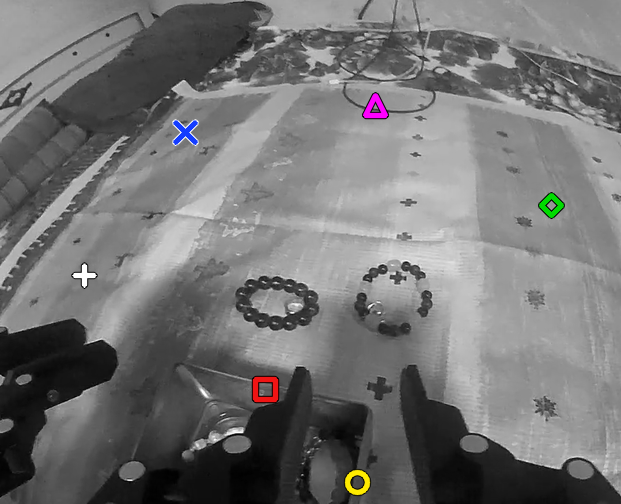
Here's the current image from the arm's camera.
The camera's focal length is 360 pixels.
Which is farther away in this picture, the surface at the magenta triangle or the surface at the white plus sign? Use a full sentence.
Depth comparison of the surface at the magenta triangle and the surface at the white plus sign: the farther is the surface at the magenta triangle.
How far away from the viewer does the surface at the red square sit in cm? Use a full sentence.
Seen from the camera, the surface at the red square lies at a depth of 21.3 centimetres.
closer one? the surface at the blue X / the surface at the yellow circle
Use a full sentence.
From the camera's viewpoint, the closer of the surface at the blue X and the surface at the yellow circle is the surface at the yellow circle.
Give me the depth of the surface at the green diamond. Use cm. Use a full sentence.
From where the picture was taken, the surface at the green diamond is about 38.0 centimetres away.
